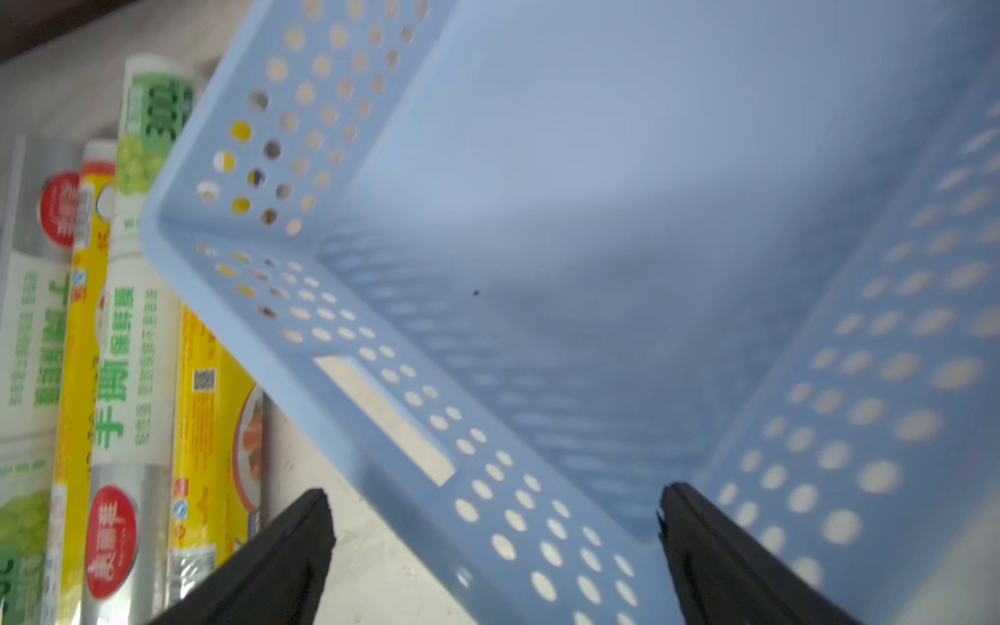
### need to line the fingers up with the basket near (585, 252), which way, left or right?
right

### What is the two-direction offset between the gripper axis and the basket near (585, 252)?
4.3 centimetres to the right, 3.3 centimetres up

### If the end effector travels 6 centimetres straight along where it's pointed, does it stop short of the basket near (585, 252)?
yes

